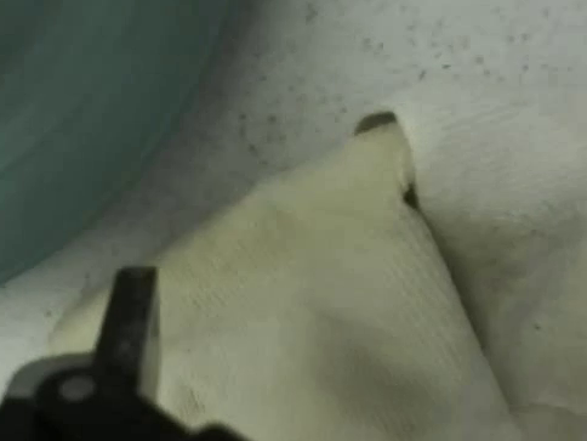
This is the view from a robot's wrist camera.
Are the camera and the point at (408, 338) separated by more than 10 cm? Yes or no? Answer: yes
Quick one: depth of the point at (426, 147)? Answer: approximately 19.2 cm
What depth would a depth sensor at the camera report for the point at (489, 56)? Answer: approximately 21.8 cm
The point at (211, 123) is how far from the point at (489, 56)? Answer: approximately 7.0 cm
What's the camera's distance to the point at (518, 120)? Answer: approximately 19.7 cm
